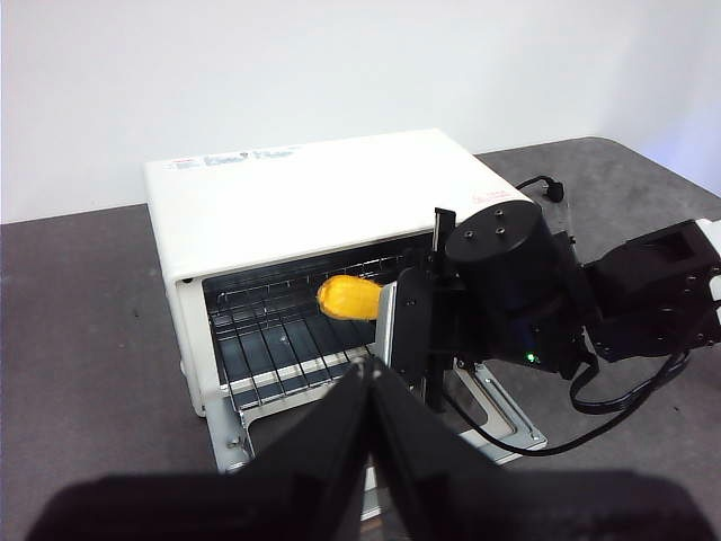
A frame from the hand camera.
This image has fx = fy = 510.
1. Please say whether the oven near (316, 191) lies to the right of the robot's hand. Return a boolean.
false
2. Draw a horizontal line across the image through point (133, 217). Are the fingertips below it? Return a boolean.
true
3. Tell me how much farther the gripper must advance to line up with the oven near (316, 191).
roughly 395 millimeters
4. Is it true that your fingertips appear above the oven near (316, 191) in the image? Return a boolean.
false
